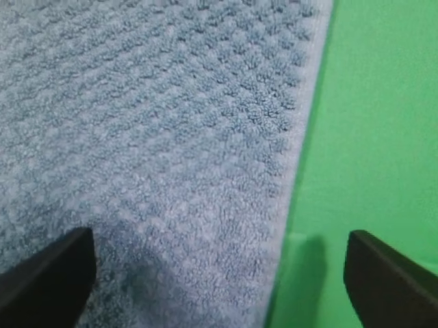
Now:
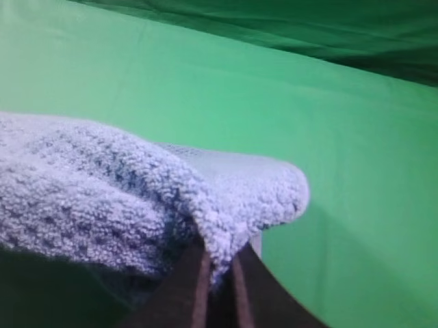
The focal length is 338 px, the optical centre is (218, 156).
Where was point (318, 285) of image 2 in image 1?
out of view
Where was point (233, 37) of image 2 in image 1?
out of view
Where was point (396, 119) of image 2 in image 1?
out of view
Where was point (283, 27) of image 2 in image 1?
out of view
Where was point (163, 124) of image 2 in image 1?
out of view
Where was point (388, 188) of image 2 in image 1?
out of view
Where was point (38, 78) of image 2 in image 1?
out of view
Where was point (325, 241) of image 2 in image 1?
out of view
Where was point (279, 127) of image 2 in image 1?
out of view
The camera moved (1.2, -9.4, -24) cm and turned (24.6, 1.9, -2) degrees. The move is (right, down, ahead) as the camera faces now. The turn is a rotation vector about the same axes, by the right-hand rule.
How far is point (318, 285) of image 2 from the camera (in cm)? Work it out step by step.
In image 1: out of view, so can't triangulate
Depth: about 37.3 cm
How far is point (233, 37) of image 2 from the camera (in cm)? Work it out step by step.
In image 1: out of view, so can't triangulate
Depth: about 49.9 cm
